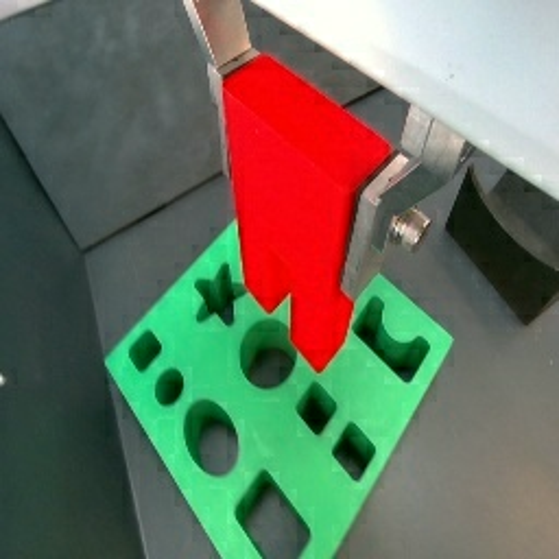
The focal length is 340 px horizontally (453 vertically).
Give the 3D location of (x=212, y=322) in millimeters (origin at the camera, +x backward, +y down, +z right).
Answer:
(-329, 29, -58)

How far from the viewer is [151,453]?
0.330 meters

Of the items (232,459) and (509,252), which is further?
(509,252)

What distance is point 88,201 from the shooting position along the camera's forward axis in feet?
1.418

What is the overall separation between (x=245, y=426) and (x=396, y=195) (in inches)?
8.71

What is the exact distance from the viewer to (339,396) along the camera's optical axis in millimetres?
290

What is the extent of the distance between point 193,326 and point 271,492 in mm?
135

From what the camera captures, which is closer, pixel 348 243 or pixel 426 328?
pixel 348 243

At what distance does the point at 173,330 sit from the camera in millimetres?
328

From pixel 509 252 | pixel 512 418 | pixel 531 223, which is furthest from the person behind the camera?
pixel 531 223

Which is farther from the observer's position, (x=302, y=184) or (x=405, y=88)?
(x=302, y=184)

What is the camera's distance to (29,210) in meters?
0.378

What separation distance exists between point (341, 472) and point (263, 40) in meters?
0.417

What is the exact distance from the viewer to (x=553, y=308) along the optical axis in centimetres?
36.0

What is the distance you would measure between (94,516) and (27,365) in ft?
0.354

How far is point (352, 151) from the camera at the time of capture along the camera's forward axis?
11.6cm

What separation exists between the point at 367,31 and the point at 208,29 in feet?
0.248

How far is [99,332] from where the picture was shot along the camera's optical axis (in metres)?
0.391

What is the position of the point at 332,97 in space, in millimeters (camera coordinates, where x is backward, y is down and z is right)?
(-507, -206, 89)

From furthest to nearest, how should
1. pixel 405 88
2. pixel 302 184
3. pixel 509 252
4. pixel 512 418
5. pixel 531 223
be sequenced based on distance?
pixel 531 223, pixel 509 252, pixel 512 418, pixel 302 184, pixel 405 88

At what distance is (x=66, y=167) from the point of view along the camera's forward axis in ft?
1.376

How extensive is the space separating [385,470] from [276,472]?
0.108m

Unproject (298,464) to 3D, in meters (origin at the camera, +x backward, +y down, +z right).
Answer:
(-0.270, 0.108, 0.020)
